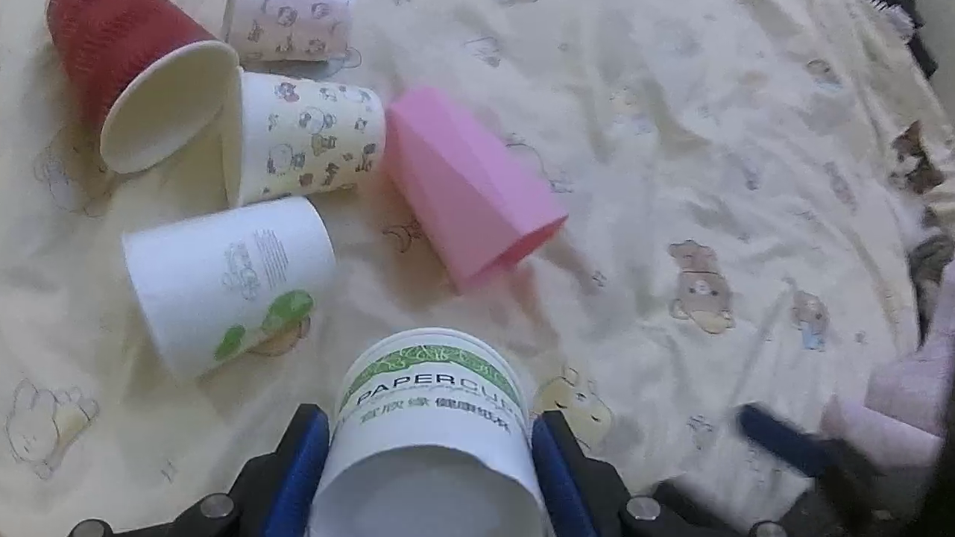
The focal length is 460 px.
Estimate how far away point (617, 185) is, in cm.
28.8
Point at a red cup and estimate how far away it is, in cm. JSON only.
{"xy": [128, 48], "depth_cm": 15.3}
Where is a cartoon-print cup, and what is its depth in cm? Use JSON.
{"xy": [311, 138], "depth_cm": 18.9}
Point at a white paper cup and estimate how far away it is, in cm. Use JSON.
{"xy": [432, 459], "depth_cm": 8.5}
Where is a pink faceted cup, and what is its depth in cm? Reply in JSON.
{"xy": [471, 186], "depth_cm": 20.0}
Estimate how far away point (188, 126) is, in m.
0.218
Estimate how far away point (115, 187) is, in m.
0.215
